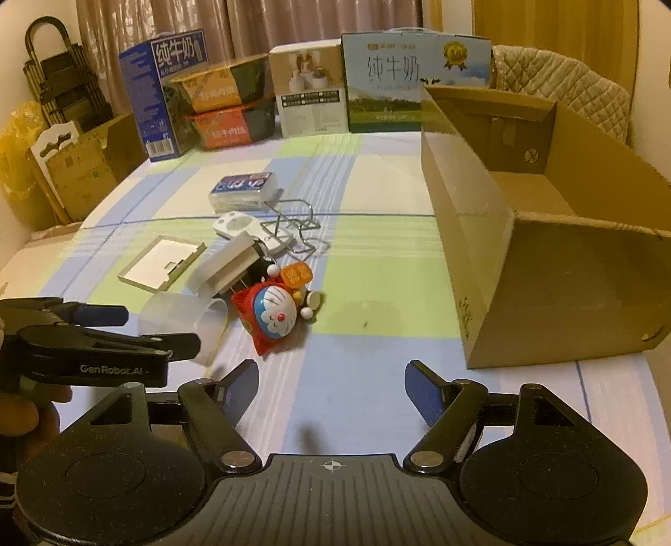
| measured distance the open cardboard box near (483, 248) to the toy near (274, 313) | 145mm |
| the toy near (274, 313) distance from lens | 222mm |
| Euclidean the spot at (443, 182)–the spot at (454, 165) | 59mm |
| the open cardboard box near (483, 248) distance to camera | 174mm |
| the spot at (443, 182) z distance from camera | 288mm |
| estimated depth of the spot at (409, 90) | 505mm |
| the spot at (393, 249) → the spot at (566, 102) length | 635mm |
